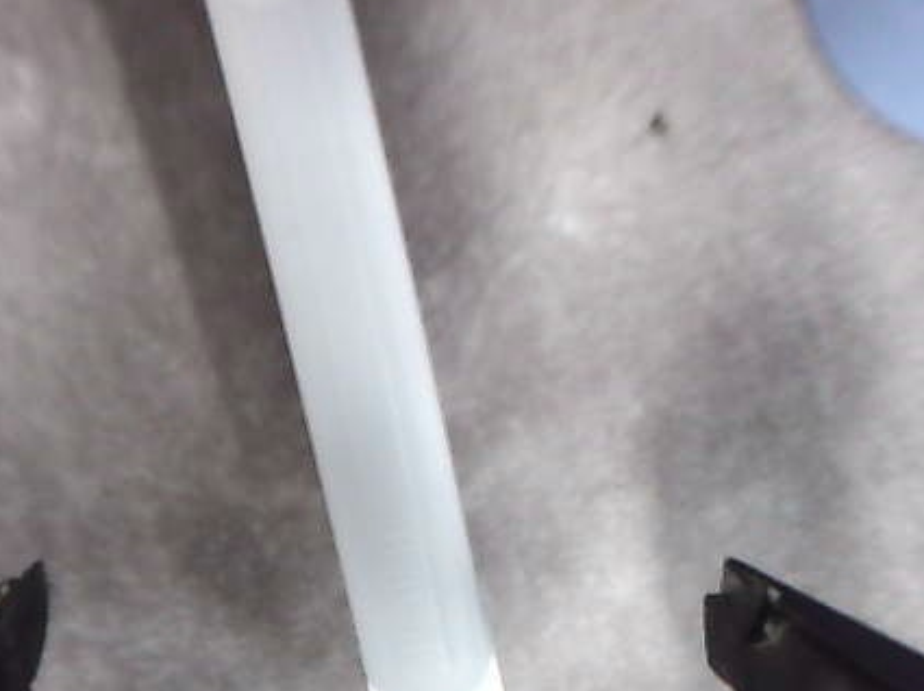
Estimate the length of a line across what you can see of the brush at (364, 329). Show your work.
Real span: about 1.9 cm
Edges: (289, 347), (420, 316)
Apparent span = sqrt((420 - 289)^2 + (347 - 316)^2) = 135 px
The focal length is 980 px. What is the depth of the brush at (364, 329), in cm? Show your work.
Distance from the camera = focal length * real span / apparent span = 980 * 1.9 / 135 = 13.8 cm
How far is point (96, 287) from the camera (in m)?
0.147
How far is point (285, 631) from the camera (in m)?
0.147
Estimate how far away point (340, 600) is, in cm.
14.7
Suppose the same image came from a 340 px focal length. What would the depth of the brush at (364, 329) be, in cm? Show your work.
Distance from the camera = focal length * real span / apparent span = 340 * 1.9 / 135 = 4.8 cm
